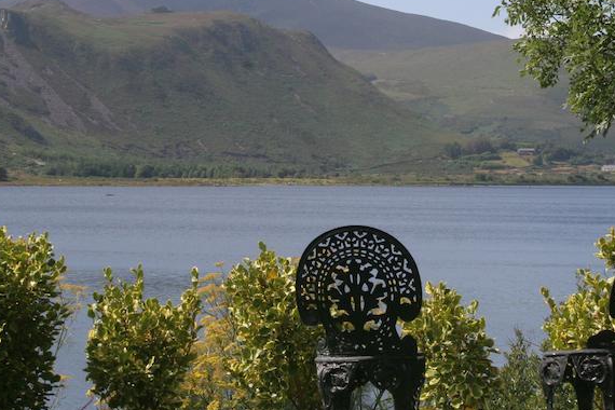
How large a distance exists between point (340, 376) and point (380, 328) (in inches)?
18.3

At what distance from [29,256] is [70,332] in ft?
50.6

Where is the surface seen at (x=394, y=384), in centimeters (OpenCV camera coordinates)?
(63, 131, 885)

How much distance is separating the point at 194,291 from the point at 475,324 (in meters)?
2.96

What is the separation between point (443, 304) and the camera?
42.3 ft

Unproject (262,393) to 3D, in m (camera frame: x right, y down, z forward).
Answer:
(-0.45, 1.91, 12.42)

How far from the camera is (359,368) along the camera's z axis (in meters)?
8.80

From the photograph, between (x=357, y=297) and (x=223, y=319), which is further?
(x=223, y=319)

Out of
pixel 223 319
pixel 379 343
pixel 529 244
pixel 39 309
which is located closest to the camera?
pixel 379 343

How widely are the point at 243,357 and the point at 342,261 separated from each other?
12.2 ft

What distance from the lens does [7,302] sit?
1142 centimetres

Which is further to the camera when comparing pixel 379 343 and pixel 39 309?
pixel 39 309

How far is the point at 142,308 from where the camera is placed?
1206 centimetres

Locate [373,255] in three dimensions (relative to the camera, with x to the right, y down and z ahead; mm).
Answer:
(499, 376, 9108)

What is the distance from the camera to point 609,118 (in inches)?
561

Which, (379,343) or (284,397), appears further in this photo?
(284,397)

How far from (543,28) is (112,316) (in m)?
7.19

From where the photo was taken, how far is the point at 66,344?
81.4ft

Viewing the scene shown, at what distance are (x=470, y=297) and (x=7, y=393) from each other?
1238 inches

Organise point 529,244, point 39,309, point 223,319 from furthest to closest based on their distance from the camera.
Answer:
point 529,244, point 223,319, point 39,309

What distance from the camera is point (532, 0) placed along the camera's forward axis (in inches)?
634

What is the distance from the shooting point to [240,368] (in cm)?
1254

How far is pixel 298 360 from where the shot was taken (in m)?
12.3
